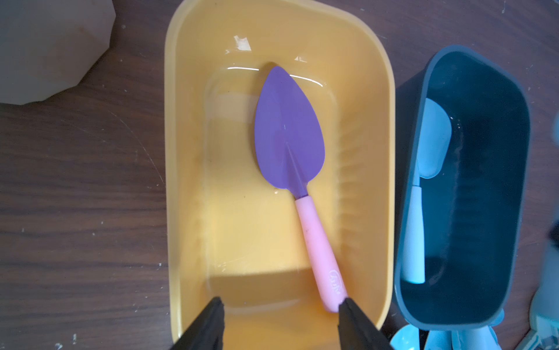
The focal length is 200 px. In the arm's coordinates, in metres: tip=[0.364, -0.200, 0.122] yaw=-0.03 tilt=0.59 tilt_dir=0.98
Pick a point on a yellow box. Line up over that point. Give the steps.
Yellow box: at (172, 181)
Going straight down, the gripper lands at: (244, 240)
Offset right in the picture ≈ -0.053 m
Offset up in the picture ≈ 0.051 m
Picture right, in the arm's axes = (cos(yaw), sin(yaw)) = (cos(-0.03), sin(-0.03)) = (1.000, -0.030)
Picture up, in the arm's axes = (-sin(yaw), cos(yaw)) = (0.030, 1.000)
Move = offset right · picture right + offset up · picture up = -0.053 · (1.000, -0.030) + 0.051 · (0.030, 1.000) = (-0.051, 0.053) m
New position = tip + move = (0.364, -0.200) + (-0.051, 0.053) = (0.313, -0.147) m
Distance to move = √((-0.051)² + 0.053²) = 0.074 m
Lined up before moving (within 0.02 m)? 0.074 ≥ 0.02, so no
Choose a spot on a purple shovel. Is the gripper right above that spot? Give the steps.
Purple shovel: at (289, 136)
Going straight down, the gripper lands at: (244, 240)
Offset right in the picture ≈ 0.040 m
Offset up in the picture ≈ 0.093 m
Picture right, in the arm's axes = (cos(yaw), sin(yaw)) = (cos(-0.03), sin(-0.03)) = (1.000, -0.030)
Picture up, in the arm's axes = (-sin(yaw), cos(yaw)) = (0.030, 1.000)
Move = offset right · picture right + offset up · picture up = 0.040 · (1.000, -0.030) + 0.093 · (0.030, 1.000) = (0.043, 0.092) m
New position = tip + move = (0.364, -0.200) + (0.043, 0.092) = (0.407, -0.108) m
Distance to move = √(0.043² + 0.092²) = 0.102 m
Lined up (within 0.02 m)? 0.102 ≥ 0.02, so no
